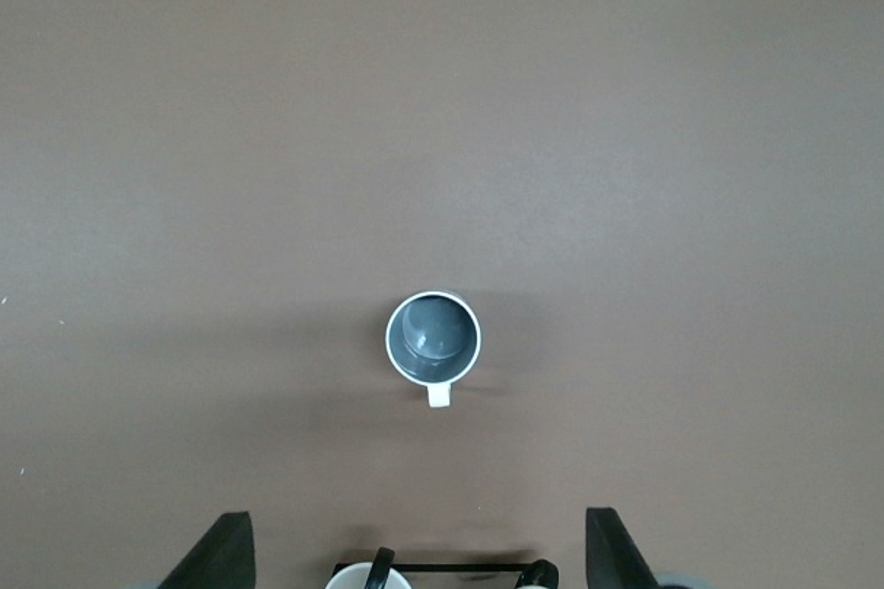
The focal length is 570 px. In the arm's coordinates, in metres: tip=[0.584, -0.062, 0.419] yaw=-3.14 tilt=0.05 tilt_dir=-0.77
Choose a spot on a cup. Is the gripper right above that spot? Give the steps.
Cup: at (435, 336)
Going straight down, the gripper lands at: (456, 338)
Gap right in the picture ≈ -0.021 m
Gap up in the picture ≈ 0.003 m
Picture right, in the arm's axes = (cos(yaw), sin(yaw)) = (cos(-3.14), sin(-3.14)) = (-1.000, -0.002)
Picture up, in the arm's axes = (-sin(yaw), cos(yaw)) = (0.002, -1.000)
Move = gap right * picture right + gap up * picture up = -0.021 * (-1.000, -0.002) + 0.003 * (0.002, -1.000) = (0.021, -0.003) m
Target = tip + move = (0.584, -0.062) + (0.021, -0.003) = (0.605, -0.065) m
Distance to move = sqrt(0.021^2 + (-0.003)^2) = 0.021 m
Lined up (within 0.02 m)? 0.021 >= 0.02, so no
